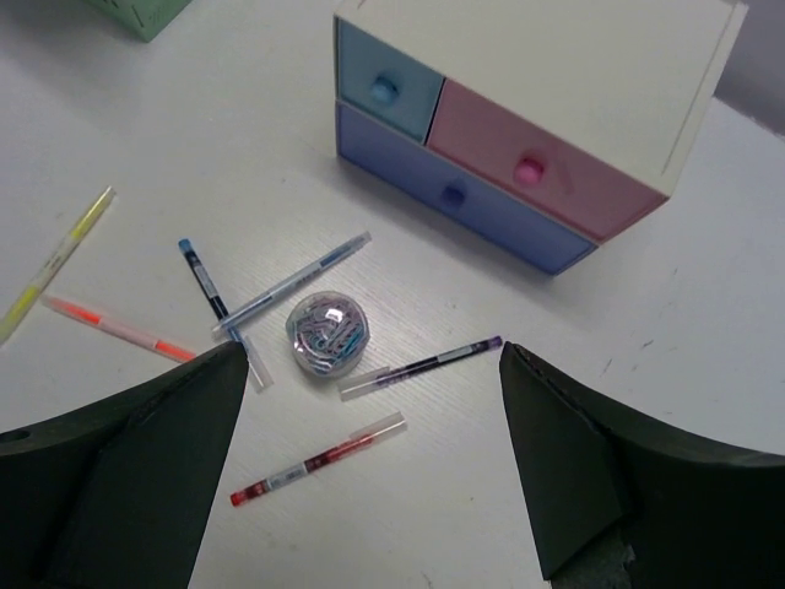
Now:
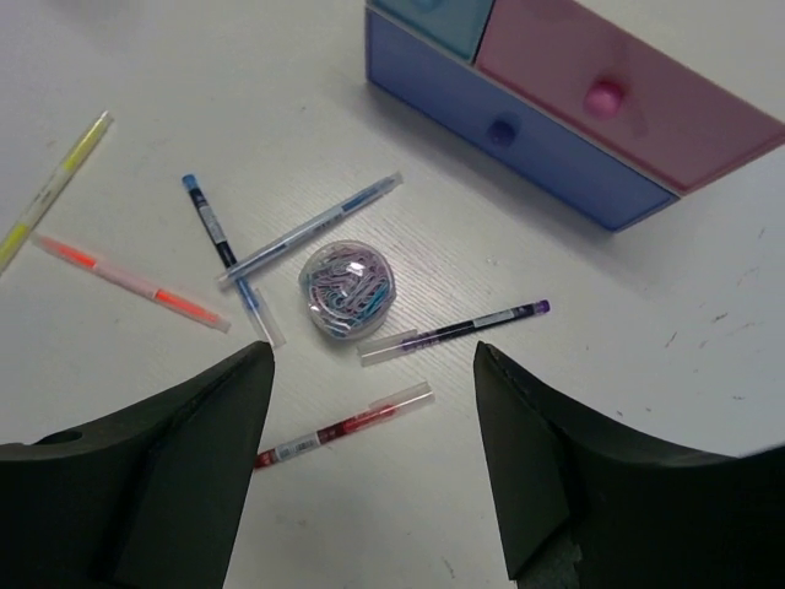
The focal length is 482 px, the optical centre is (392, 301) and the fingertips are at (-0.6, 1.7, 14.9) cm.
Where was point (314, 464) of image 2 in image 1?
[302, 492]
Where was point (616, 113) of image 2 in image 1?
[539, 181]
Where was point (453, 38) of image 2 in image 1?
[408, 125]
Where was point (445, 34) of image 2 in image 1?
[402, 122]
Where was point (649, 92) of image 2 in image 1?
[561, 166]
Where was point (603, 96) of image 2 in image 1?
[527, 169]
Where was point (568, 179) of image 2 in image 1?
[510, 233]
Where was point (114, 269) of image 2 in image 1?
[117, 324]
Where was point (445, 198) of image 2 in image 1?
[409, 252]
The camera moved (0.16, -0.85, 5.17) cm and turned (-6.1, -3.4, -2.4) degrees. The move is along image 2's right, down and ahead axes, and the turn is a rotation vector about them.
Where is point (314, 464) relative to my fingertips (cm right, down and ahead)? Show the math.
In image 1: (302, 492)
Lens distortion: small
Without the rotation = (302, 492) rotated by (6.1, 3.4, 2.4) degrees = (327, 430)
Parallax in y = 430 - 464 = -34 px
Pixels from centre = 430 - 301 = 129 px
Depth = (focal length * move down - pixels from centre * move ahead) / parallax = (482 * (-0.85) - 129 * 5.17) / (-34) = (-409.7 - 666.93) / (-34) = -1076.63 / (-34) = 31.7 cm
Right of the camera = (x - centre x) * depth / focal length = (314 - 392) * 31.7 / 482 = -5.1 cm
Down from the camera = (y - centre y) * depth / focal length = (464 - 301) * 31.7 / 482 = 10.7 cm
Offset = (right, down, depth) - fingertips = (-5.1, 10.7, 31.7) - (-0.6, 1.7, 14.9) = (-4.5, 9.0, 16.8) cm
Would the fingertips close on that exact spot? no
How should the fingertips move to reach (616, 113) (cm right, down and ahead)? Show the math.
In image 1: (539, 181)
Lens distortion: small, but the point shifts too little to triangulate reliably
Depth ≈ 25.1 cm
Right of the camera ≈ 11.8 cm
Down from the camera ≈ -9.9 cm
Offset = (right, down, depth) - fingertips = (11.8, -9.9, 25.1) - (-0.6, 1.7, 14.9) = (12.4, -11.6, 10.2) cm
Would the fingertips close on that exact spot? no
